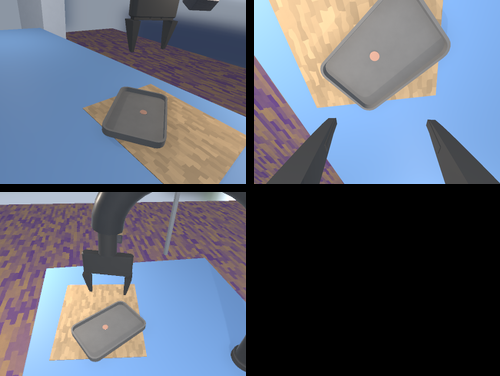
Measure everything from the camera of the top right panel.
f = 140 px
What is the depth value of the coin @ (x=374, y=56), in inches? 11.7 inches
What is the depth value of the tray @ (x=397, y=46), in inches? 11.4 inches
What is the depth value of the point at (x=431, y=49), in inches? 11.4 inches
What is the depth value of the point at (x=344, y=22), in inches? 10.7 inches
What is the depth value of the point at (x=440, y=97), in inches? 14.0 inches
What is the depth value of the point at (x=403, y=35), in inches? 11.0 inches
